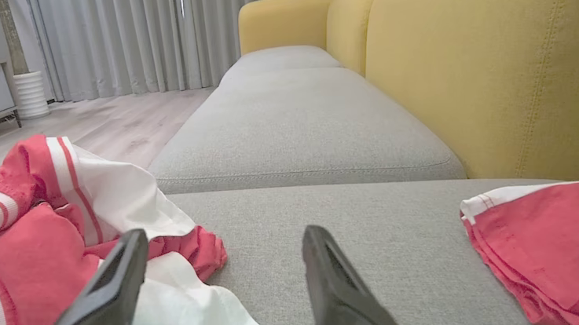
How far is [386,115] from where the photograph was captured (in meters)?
0.84

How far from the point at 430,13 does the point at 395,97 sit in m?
0.27

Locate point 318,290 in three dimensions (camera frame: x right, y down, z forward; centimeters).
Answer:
(0.7, 3.0, 9.1)

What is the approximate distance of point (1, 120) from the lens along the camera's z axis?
9.412 feet

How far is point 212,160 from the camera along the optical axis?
66.6cm

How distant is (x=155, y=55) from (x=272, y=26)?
1473 mm

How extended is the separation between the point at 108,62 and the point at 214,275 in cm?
393.9

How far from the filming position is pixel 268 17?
2.72 m

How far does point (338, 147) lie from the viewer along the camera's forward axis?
67.3 cm

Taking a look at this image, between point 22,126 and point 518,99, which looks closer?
point 518,99

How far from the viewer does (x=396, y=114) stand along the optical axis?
33.71 inches

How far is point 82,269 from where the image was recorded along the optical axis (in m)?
0.18

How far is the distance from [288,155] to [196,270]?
41.2cm

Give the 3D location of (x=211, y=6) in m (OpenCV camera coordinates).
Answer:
(-0.697, -1.381, 3.539)

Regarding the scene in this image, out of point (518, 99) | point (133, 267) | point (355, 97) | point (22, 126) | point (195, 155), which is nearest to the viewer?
point (133, 267)

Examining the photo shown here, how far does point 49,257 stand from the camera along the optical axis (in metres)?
0.18

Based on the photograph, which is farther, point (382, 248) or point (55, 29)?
point (55, 29)

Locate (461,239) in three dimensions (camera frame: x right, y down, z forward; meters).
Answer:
(0.141, 0.064, 0.343)

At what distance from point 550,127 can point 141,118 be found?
2556mm

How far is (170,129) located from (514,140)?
79.02 inches

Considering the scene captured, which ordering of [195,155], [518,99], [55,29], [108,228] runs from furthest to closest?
1. [55,29]
2. [195,155]
3. [518,99]
4. [108,228]

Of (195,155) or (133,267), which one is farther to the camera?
(195,155)

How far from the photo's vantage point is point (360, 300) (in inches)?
3.23
